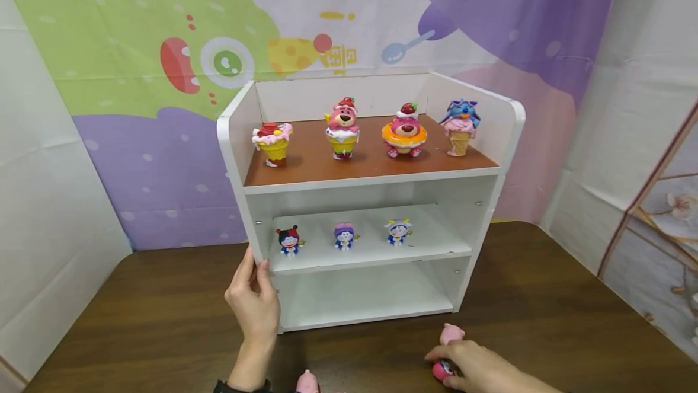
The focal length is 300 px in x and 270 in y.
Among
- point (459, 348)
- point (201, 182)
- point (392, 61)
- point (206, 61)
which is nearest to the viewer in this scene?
point (459, 348)

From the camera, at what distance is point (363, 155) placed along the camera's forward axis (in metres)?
0.398

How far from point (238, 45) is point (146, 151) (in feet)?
0.895

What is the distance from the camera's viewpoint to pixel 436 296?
0.547 m

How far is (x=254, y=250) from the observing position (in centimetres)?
38.1

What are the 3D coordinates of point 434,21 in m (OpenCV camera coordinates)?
(0.137, -0.310, 0.489)

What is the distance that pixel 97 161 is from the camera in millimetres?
543

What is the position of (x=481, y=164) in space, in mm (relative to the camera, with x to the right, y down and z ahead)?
(167, -45, 381)

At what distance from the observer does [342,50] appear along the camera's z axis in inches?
19.53

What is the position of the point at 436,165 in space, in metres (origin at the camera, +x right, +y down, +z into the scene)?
(0.110, -0.043, 0.380)

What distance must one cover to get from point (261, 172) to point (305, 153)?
0.070 meters

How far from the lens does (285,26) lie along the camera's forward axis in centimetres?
45.8

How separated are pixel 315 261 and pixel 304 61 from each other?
355 mm

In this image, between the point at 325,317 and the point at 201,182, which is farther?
the point at 201,182

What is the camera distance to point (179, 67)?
1.531 ft

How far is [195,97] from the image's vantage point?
1.633 ft

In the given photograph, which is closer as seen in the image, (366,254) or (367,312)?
(366,254)

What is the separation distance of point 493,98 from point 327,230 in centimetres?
30.7

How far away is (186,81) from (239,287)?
0.376m

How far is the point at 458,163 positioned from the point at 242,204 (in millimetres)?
270

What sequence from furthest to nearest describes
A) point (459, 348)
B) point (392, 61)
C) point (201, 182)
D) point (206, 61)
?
point (201, 182) > point (392, 61) > point (206, 61) > point (459, 348)

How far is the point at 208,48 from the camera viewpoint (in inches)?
18.07

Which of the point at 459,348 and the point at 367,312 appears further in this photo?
the point at 367,312
